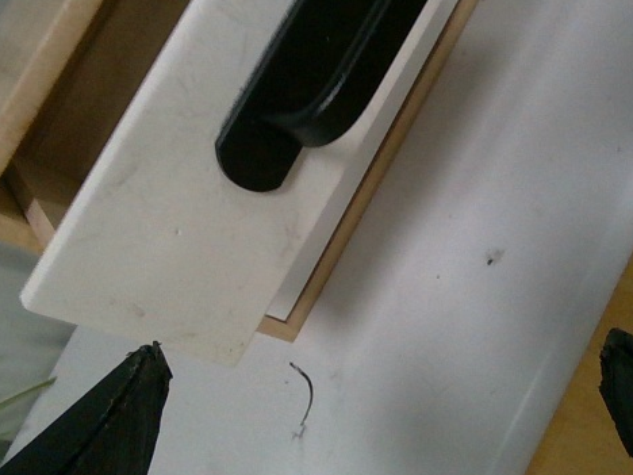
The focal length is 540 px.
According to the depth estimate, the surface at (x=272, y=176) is 181 mm from the camera.
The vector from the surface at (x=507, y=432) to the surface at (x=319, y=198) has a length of 143 mm.
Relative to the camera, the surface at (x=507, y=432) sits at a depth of 248 mm.
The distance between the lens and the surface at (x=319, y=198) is 201 mm.
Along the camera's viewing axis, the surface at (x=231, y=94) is 167 mm out.
